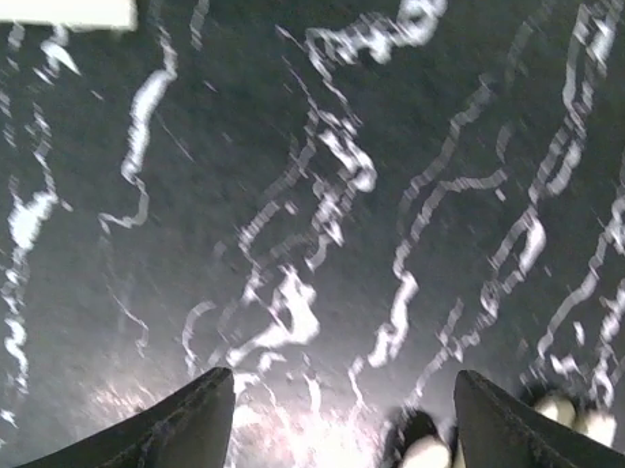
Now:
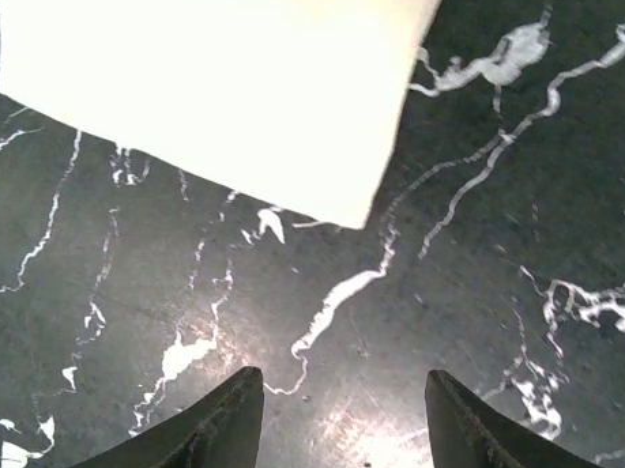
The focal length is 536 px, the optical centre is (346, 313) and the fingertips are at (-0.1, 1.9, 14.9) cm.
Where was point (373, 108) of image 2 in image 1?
out of view
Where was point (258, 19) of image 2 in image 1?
out of view
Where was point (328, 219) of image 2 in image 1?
[101, 25]
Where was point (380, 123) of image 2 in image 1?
out of view
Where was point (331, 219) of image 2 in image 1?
[103, 24]
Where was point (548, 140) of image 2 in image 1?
out of view
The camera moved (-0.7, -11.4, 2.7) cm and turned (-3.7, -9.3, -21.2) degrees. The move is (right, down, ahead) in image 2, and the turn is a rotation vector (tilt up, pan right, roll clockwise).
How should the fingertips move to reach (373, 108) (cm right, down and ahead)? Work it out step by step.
Match in image 1: out of view, so can't triangulate
Depth by eye ≈ 16.1 cm
Right of the camera = (x - centre x) × depth / focal length = (373 - 346) × 16.1 / 536 = 0.8 cm
Down from the camera = (y - centre y) × depth / focal length = (108 - 313) × 16.1 / 536 = -6.2 cm
From the fingertips = (right, down, depth) - fingertips = (0.8, -6.2, 16.1) - (-0.1, 1.9, 14.9) = (0.9, -8.1, 1.2) cm
Would closing now pinch that exact spot? no
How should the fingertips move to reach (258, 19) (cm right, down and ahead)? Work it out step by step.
Match in image 1: out of view, so can't triangulate
Depth by eye ≈ 15.2 cm
Right of the camera = (x - centre x) × depth / focal length = (258 - 346) × 15.2 / 536 = -2.5 cm
Down from the camera = (y - centre y) × depth / focal length = (19 - 313) × 15.2 / 536 = -8.3 cm
From the fingertips = (right, down, depth) - fingertips = (-2.5, -8.3, 15.2) - (-0.1, 1.9, 14.9) = (-2.4, -10.2, 0.3) cm
Would closing now pinch that exact spot? no
